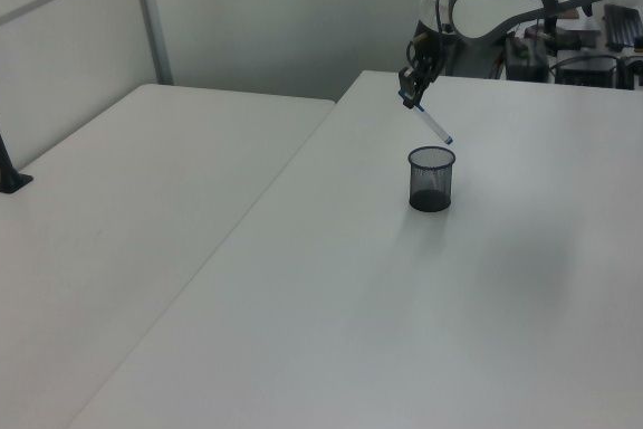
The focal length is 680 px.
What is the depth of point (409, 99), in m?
1.30
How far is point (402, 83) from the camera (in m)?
1.25
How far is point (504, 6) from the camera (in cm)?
98.0
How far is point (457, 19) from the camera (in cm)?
102.3
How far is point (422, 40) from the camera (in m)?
1.19
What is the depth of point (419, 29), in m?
1.19
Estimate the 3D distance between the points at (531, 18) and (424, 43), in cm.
24.7
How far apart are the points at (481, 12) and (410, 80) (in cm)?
24.1
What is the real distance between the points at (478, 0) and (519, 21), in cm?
6.7
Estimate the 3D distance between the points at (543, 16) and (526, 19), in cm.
2.4
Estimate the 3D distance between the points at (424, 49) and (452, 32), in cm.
5.9
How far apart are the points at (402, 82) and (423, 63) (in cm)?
5.2
